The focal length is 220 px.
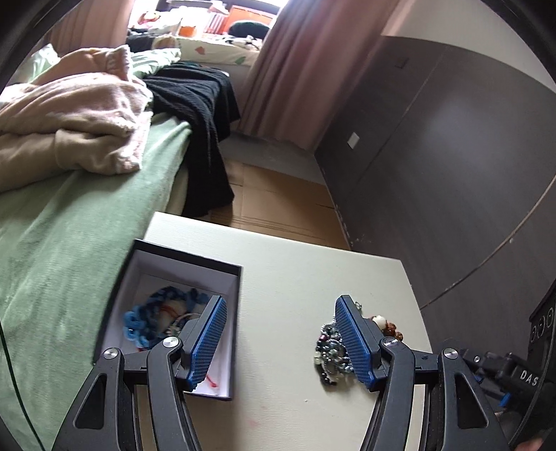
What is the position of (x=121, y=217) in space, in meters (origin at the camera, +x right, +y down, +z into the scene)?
(-0.204, -0.015, 0.234)

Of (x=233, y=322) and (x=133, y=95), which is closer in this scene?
(x=233, y=322)

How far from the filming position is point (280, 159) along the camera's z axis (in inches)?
56.31

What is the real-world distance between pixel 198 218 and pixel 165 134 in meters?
0.476

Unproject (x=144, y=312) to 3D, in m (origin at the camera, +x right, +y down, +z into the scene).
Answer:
(-0.113, 0.071, 0.148)

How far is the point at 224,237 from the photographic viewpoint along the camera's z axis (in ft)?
0.891

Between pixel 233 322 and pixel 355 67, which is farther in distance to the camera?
pixel 355 67

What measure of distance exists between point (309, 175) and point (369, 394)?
53.15 inches

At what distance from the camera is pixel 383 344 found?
70 millimetres

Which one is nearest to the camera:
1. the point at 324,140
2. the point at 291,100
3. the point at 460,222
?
the point at 460,222

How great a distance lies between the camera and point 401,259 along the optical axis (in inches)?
29.08

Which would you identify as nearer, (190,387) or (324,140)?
(190,387)

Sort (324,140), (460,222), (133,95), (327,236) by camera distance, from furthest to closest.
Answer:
(324,140) → (327,236) → (460,222) → (133,95)

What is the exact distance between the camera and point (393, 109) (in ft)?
2.901

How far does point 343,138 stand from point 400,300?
4.061 feet

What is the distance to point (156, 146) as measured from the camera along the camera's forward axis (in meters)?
0.361

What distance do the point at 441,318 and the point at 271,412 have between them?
646mm

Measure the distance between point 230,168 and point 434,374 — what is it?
1216mm

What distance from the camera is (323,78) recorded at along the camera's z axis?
1172 mm

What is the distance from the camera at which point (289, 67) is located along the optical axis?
111.8 centimetres

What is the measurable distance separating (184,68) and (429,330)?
58.96 inches

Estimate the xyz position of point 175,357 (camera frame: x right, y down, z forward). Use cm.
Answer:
(-4.0, 5.0, 6.6)

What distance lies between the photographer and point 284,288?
0.254 meters
